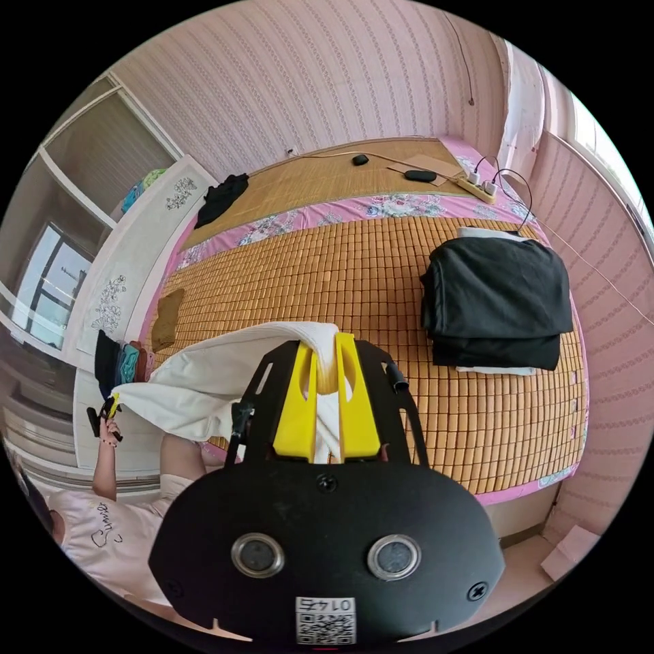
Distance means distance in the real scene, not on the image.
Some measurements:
Query: Compute the norm of the vector from point 206,306 to point 186,268.
Result: 46.1 centimetres
Query: Depth to point 415,181, please.
Result: That's 59.3 centimetres.
Query: Which is the far one, point 463,246 or point 192,312?
Result: It would be point 192,312.
Query: Need depth of point 275,253 from the camera.
Result: Its depth is about 65.3 centimetres.
